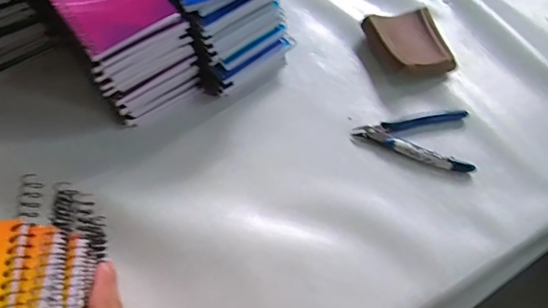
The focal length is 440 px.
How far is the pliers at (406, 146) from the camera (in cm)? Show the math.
Opposite edges: (353, 128), (466, 117)
Real size parallel to the image plane ≈ 11.4 cm
Apparent size = √((466 − 353)² + (128 − 117)²) = 114 px
Distance = focal length × real size ÷ apparent size = 440 × 11.4 ÷ 114 = 44.0 cm
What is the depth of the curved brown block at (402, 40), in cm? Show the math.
Opposite edges: (360, 23), (456, 66)
Real size parallel to the image plane ≈ 11.7 cm
Apparent size = √((456 − 360)² + (66 − 23)²) = 105 px
Distance = focal length × real size ÷ apparent size = 440 × 11.7 ÷ 105 = 49.0 cm
